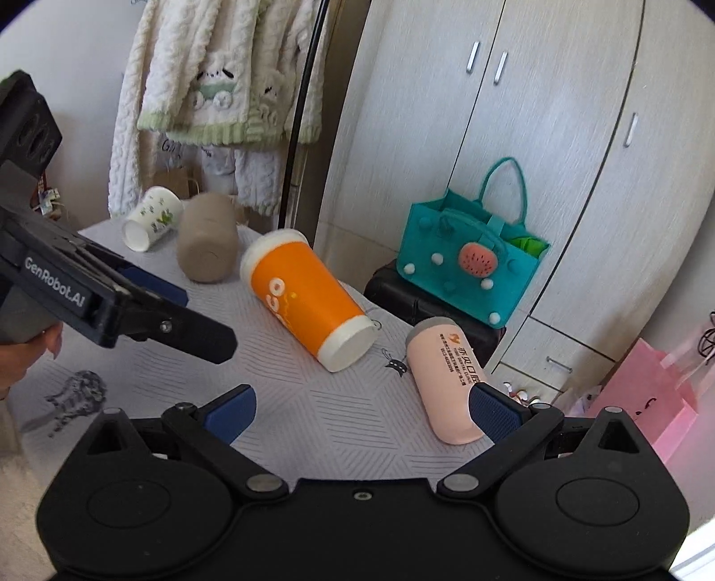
### The surface at x=332, y=62 vs the counter at x=313, y=416, which is nearer the lens?
Comparing how far the surface at x=332, y=62 and the counter at x=313, y=416 are from the camera, the nearer is the counter at x=313, y=416.

### The surface at x=393, y=204 vs the pink cup at x=447, y=385, which is nearer the lens?
Comparing how far the surface at x=393, y=204 and the pink cup at x=447, y=385 are from the camera, the nearer is the pink cup at x=447, y=385.

### The surface at x=301, y=314 vs the surface at x=540, y=252, which is nearer the lens?
Comparing how far the surface at x=301, y=314 and the surface at x=540, y=252 are from the camera, the nearer is the surface at x=301, y=314.

### The surface at x=271, y=118 vs the surface at x=534, y=268, which is nearer the lens?
Comparing how far the surface at x=271, y=118 and the surface at x=534, y=268 are from the camera, the nearer is the surface at x=534, y=268.

### In three-dimensional space, how far apart are the pink cup at x=447, y=385 and the counter at x=313, y=416? A rough figure will do.
Straight-line distance, the pink cup at x=447, y=385 to the counter at x=313, y=416: 0.11m.

